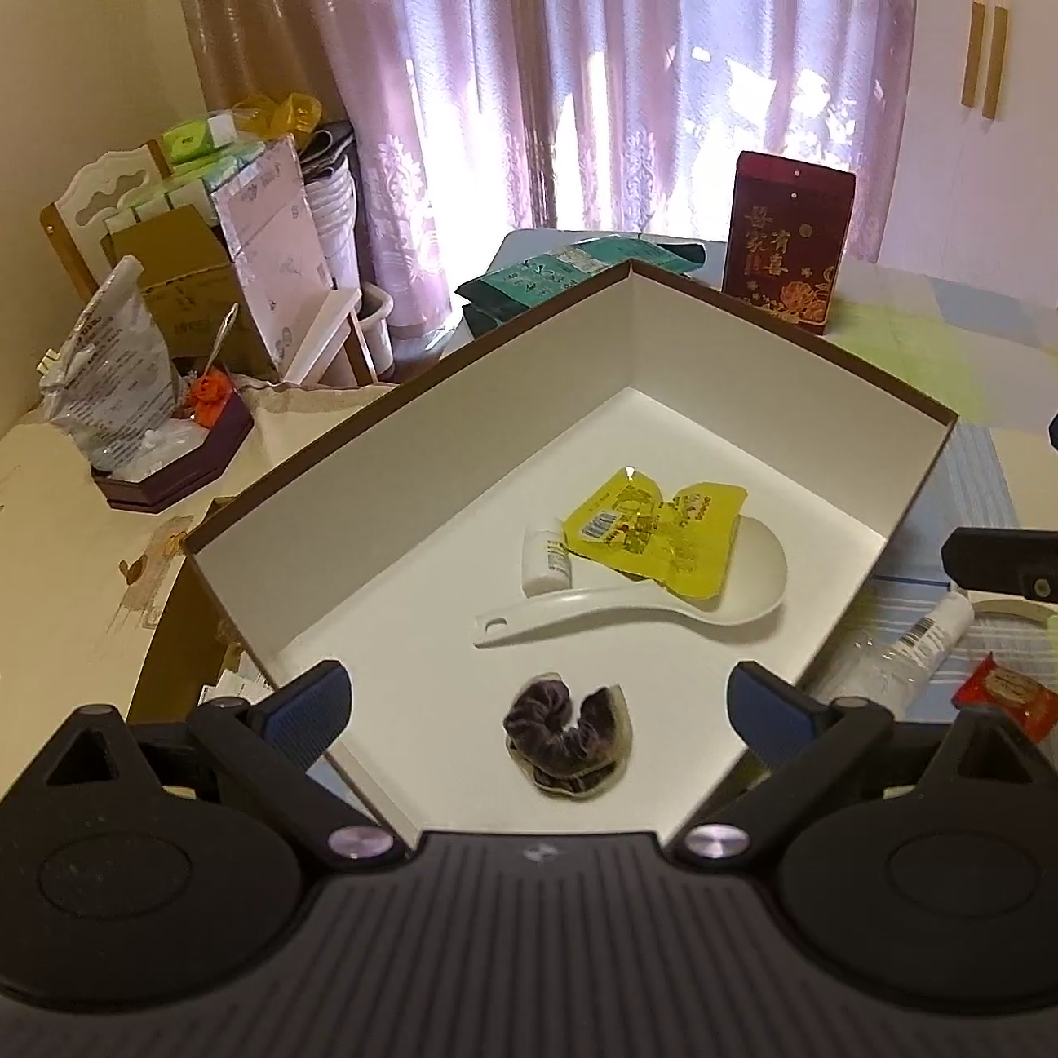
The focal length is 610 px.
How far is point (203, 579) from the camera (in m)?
0.262
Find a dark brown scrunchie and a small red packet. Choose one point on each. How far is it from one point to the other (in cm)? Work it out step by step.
Dark brown scrunchie: at (568, 760), depth ≈ 27.3 cm
Small red packet: at (1035, 708), depth ≈ 24.7 cm
Difference across the image ≈ 26.9 cm
Depth difference = 27.3 - 24.7 = 2.6 cm
Straight-line distance = sqrt(difference across the image^2 + depth difference^2) = sqrt(26.9^2 + 2.6^2) = 27.0 cm
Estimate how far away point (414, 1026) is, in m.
0.035
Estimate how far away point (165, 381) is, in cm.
87.2
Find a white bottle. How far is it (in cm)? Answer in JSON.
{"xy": [546, 564], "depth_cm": 34.7}
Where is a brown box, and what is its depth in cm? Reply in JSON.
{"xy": [265, 263], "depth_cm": 98.6}
